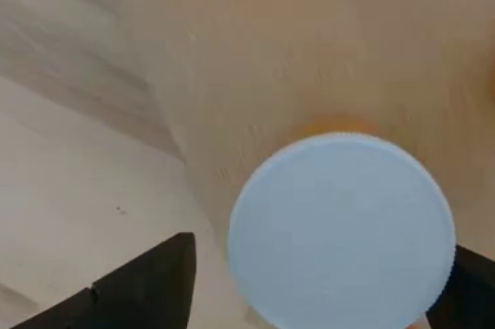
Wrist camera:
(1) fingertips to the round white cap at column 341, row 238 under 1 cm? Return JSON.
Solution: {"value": false}
